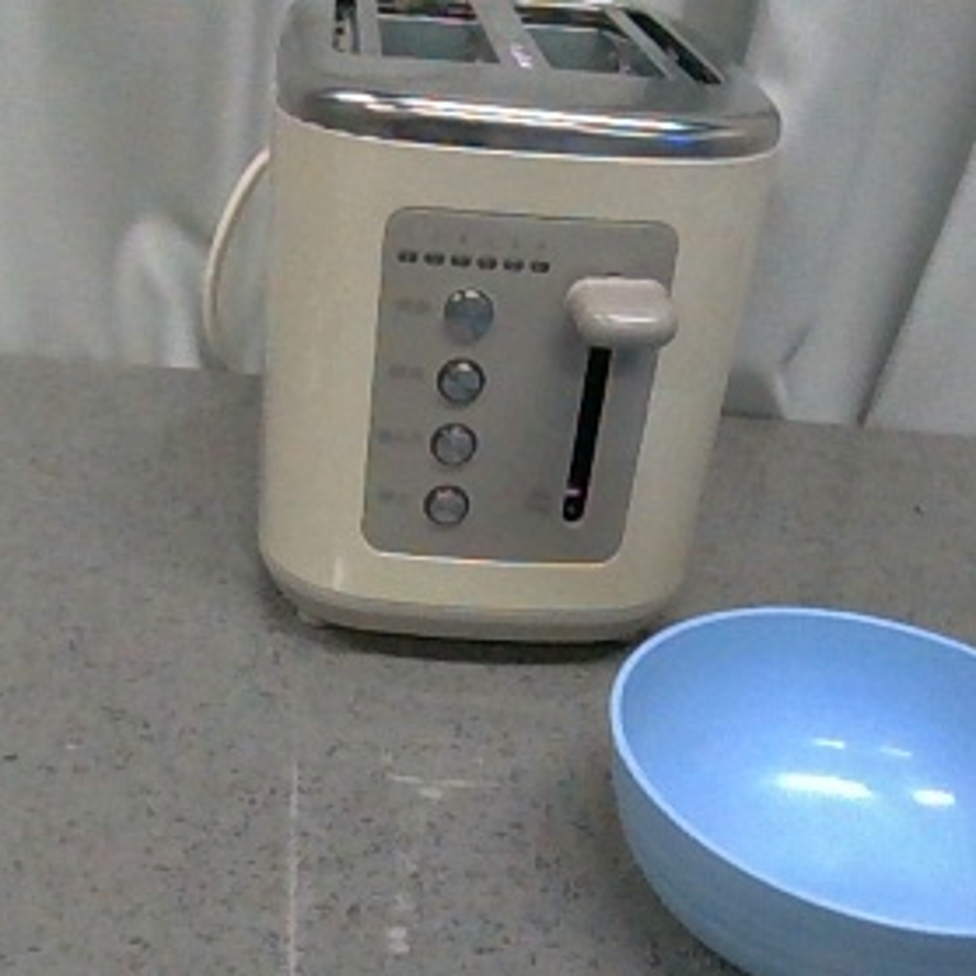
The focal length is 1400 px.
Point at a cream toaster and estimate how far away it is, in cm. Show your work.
Pixel: (515, 176)
Edge pixels: (268, 298), (732, 333)
Apparent size = sqrt((732 - 268)**2 + (333 - 298)**2) = 465 px
Real size ~ 14.4 cm
Depth = focal length * real size / apparent size = 1400 * 14.4 / 465 = 43.4 cm
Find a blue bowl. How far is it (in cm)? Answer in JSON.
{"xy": [886, 823], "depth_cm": 41.7}
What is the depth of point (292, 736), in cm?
45.3
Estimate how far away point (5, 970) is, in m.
0.359
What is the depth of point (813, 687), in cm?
43.0
